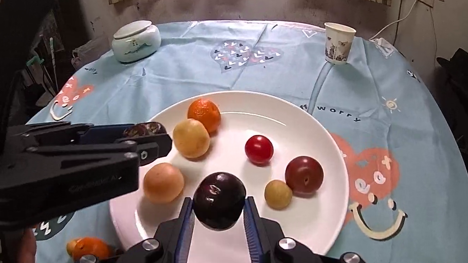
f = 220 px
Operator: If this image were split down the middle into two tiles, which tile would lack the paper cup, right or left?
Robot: left
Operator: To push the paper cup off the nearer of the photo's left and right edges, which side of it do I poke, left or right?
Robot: left
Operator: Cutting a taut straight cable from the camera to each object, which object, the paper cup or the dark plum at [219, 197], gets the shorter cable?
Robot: the dark plum
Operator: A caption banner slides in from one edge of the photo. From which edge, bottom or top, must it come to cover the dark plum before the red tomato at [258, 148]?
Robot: bottom
